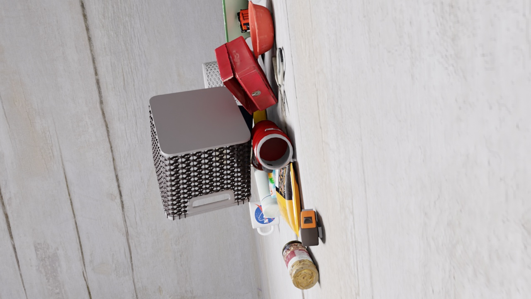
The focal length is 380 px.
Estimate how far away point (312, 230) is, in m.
0.661
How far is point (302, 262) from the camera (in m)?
0.772
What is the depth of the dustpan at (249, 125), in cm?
121.6
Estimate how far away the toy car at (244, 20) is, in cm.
115.1
